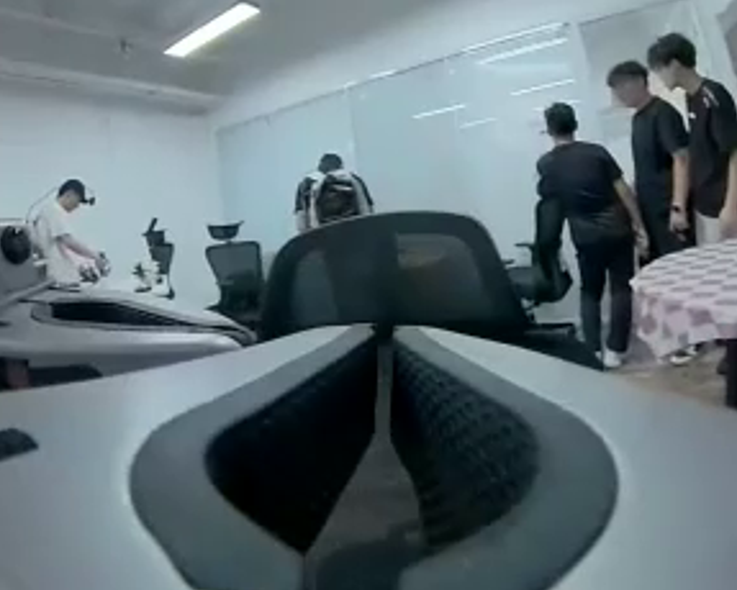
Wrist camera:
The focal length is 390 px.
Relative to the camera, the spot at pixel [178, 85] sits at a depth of 423.7 centimeters.
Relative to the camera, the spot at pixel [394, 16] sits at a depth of 318.2 centimeters.
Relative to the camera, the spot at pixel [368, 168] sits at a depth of 383.8 centimeters.
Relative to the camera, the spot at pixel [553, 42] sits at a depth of 253.1 centimeters.
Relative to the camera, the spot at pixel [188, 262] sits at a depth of 491.0 centimeters.
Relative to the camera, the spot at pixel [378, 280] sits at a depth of 54.1 centimeters.
